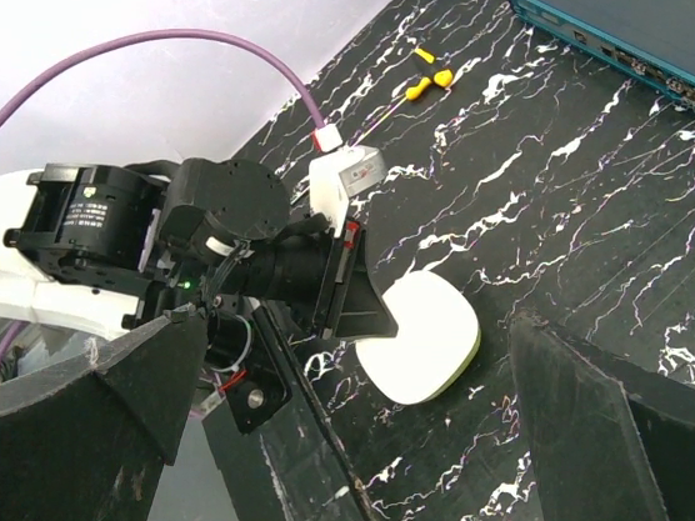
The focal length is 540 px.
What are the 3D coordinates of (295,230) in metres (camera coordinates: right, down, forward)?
(-0.039, -0.023, 0.423)

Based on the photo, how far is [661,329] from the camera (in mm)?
395

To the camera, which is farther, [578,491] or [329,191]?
[329,191]

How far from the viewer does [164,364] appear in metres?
0.123

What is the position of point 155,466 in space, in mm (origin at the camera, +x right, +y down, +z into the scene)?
(-41, 44, 119)

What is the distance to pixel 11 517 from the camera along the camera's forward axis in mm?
74

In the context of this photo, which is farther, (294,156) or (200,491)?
(294,156)

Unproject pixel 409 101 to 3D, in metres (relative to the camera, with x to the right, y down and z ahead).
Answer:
(0.075, -0.190, 0.643)

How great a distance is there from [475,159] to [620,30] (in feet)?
0.578

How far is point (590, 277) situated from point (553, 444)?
367mm

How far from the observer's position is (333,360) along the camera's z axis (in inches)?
21.70

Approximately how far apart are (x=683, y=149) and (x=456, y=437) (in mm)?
311

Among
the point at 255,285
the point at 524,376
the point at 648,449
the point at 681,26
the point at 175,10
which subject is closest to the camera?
the point at 648,449

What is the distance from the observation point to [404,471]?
46.3cm

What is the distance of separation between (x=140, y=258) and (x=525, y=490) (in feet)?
1.074

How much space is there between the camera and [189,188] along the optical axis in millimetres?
328

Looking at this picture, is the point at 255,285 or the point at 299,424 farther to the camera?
the point at 299,424

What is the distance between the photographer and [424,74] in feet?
2.126

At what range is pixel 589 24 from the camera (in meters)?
0.498

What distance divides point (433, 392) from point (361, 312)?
9.0cm

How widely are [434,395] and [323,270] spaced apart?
0.442 ft

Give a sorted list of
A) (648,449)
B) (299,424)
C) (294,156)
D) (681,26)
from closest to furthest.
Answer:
(648,449), (681,26), (299,424), (294,156)

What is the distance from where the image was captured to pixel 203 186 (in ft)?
1.082
